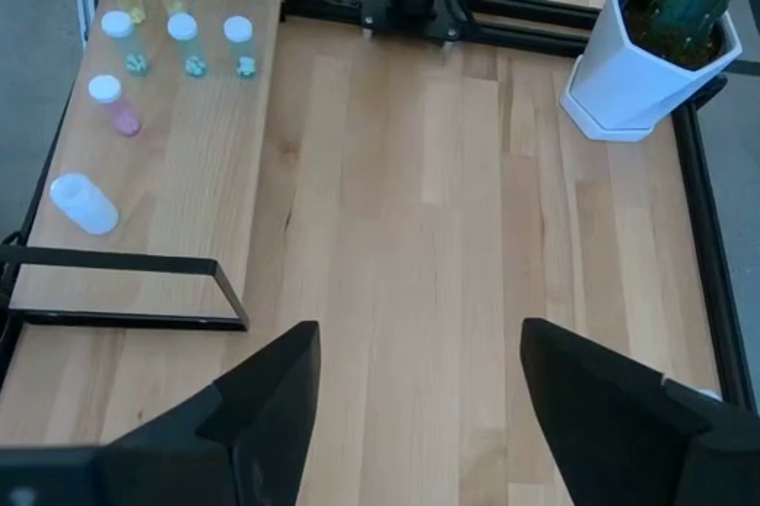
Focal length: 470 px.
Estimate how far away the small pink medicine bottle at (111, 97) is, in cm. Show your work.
Real span ≈ 6.4 cm
Opposite edges: (95, 76), (138, 132)
Apparent span = √((138 − 95)² + (132 − 76)²) = 71 px
Depth = focal length × real span / apparent span = 470 × 6.4 / 71 = 42.4 cm
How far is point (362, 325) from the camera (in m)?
0.483
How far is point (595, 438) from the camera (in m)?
0.077
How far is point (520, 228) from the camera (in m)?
0.545
